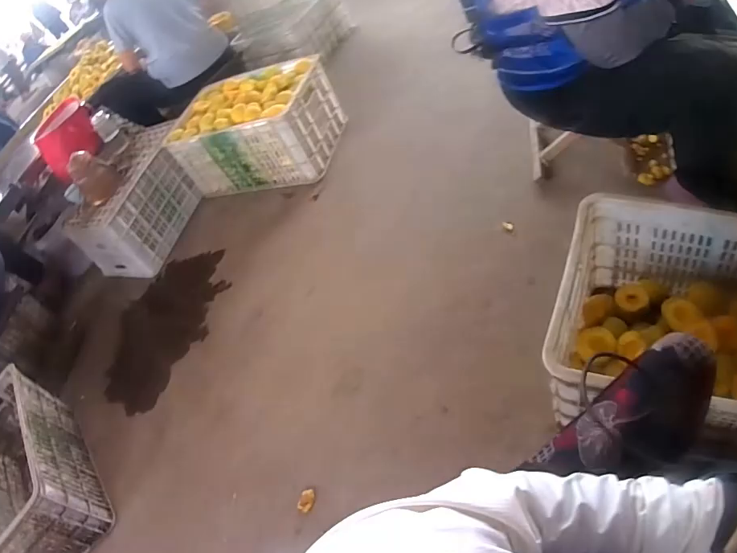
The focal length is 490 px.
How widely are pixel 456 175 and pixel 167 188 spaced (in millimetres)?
962

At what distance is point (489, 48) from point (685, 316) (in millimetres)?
665

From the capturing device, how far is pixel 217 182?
1629 millimetres

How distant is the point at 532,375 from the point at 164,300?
3.598ft

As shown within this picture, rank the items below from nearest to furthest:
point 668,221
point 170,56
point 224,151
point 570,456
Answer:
point 570,456 < point 668,221 < point 224,151 < point 170,56

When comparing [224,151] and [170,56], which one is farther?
[170,56]

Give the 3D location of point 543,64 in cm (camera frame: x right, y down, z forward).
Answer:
(34.9, -42.8, 88.2)

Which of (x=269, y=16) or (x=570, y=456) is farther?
(x=269, y=16)

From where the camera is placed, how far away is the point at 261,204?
1.599 m

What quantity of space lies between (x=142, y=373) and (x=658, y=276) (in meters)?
1.320

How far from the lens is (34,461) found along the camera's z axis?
0.913 m

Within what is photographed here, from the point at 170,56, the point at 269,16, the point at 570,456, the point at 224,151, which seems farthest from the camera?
the point at 269,16

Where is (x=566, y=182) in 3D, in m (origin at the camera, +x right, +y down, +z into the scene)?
(0.517, -0.249, 1.204)

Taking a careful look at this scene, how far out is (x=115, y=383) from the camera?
4.263ft

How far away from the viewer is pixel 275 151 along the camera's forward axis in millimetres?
1451

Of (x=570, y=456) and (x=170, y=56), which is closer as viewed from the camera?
(x=570, y=456)

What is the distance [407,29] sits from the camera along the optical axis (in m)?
2.270

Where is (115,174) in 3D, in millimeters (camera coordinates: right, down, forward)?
(-838, -340, 1457)

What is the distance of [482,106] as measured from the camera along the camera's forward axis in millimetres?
1590

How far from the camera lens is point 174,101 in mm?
2005

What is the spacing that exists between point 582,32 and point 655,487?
74.1 centimetres

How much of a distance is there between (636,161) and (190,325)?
1.311m

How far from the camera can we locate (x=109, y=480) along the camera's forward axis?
109.7 centimetres
